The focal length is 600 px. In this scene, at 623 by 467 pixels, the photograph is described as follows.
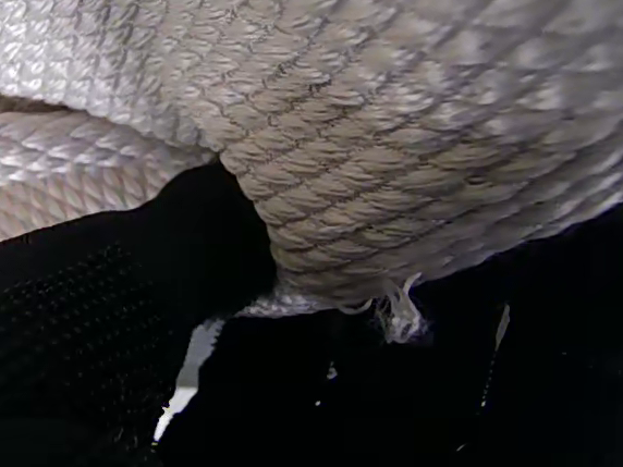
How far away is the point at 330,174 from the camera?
0.084 metres

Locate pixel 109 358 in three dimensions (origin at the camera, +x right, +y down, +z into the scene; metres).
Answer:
(-0.024, 0.015, 0.067)

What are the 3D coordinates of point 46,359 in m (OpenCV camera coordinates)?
(-0.028, 0.014, 0.061)

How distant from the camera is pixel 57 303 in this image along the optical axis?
0.065 m

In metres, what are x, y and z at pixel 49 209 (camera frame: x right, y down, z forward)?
(-0.049, -0.004, 0.105)

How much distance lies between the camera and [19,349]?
0.059 meters

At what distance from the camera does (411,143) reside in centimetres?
7.9

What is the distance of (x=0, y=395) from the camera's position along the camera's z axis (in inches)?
2.23

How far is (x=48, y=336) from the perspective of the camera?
0.204 feet

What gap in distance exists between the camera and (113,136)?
0.326 ft

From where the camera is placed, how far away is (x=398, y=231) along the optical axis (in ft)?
0.291

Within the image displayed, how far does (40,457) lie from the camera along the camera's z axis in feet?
0.175
